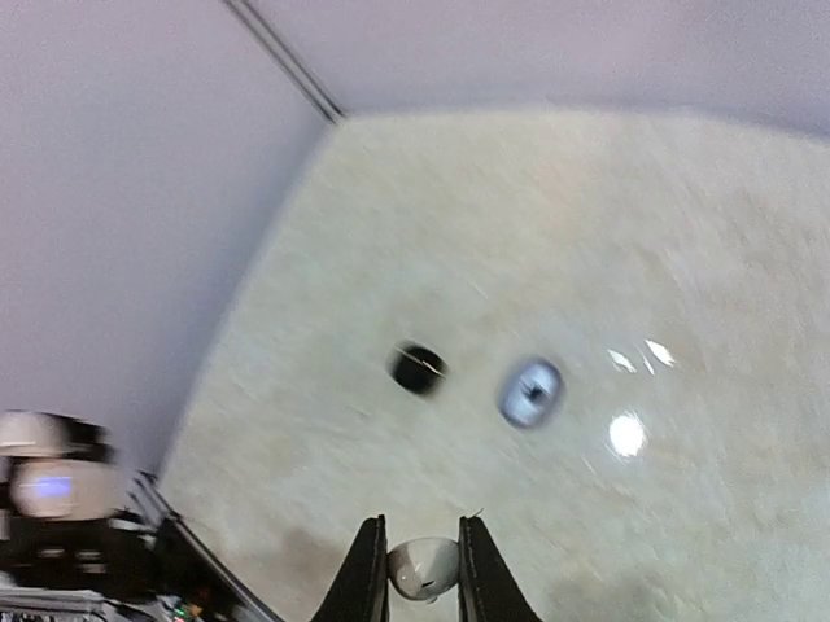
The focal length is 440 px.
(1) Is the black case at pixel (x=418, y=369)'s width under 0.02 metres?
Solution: no
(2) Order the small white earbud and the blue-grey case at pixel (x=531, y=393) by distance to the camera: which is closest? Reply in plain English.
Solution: The small white earbud, it seems.
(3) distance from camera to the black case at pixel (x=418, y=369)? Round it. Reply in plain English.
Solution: It's about 0.44 metres away.
